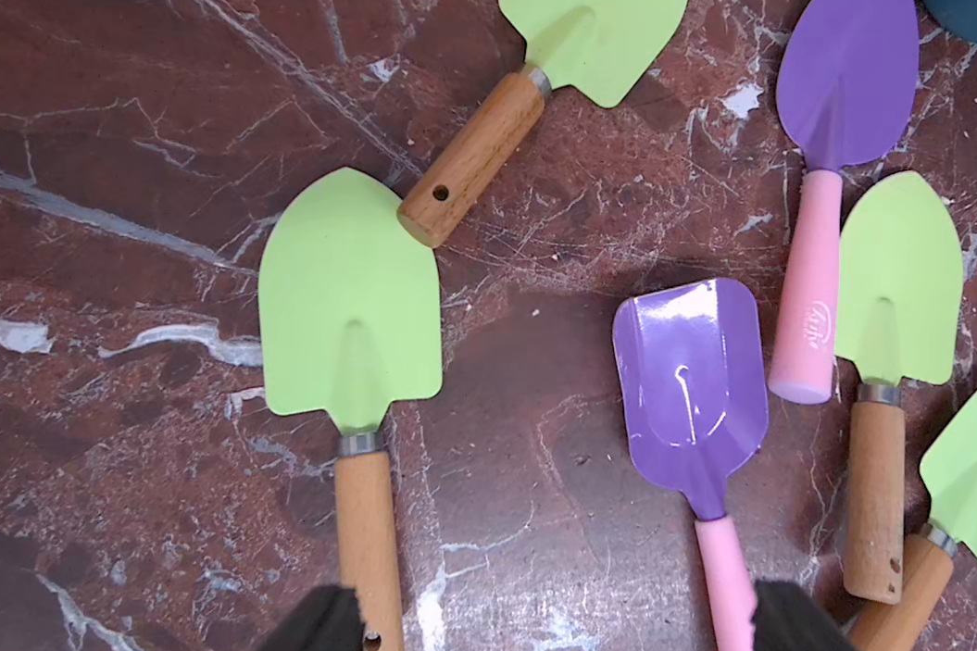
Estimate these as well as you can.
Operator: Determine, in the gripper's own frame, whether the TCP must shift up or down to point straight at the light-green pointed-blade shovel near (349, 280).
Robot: down
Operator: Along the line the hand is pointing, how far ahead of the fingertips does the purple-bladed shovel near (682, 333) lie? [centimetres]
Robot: 17.2cm
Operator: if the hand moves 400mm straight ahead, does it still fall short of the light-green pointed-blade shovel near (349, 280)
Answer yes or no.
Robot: no
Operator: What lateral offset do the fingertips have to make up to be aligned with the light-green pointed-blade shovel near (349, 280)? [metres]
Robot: left 0.088m
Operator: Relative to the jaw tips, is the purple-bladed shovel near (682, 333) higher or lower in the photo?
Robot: higher
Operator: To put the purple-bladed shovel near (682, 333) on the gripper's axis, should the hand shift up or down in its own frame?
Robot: down
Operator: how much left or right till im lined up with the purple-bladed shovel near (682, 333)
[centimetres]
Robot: right 5.8cm
